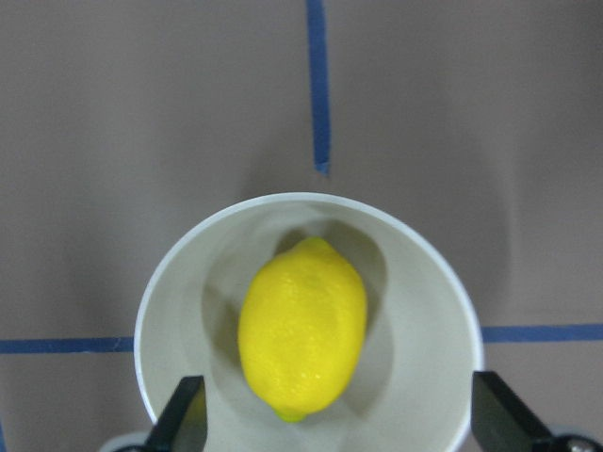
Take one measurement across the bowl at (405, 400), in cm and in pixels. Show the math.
True span ≈ 14.5 cm
Edge pixels: (137, 322), (477, 322)
Span in pixels = 477 - 137 = 340 px
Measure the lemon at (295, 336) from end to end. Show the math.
True span ≈ 7.5 cm
Edge pixels: (249, 383), (358, 274)
Span in pixels = √((358 - 249)² + (383 - 274)²) = 154 px
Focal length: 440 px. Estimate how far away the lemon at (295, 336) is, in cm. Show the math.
Depth = focal length · true span / span in pixels = 440 · 7.5 / 154 = 21.4 cm
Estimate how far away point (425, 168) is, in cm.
23.5
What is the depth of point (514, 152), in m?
0.228
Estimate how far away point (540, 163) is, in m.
0.227
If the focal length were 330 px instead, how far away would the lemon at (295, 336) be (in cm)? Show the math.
Depth = focal length · true span / span in pixels = 330 · 7.5 / 154 = 16.1 cm
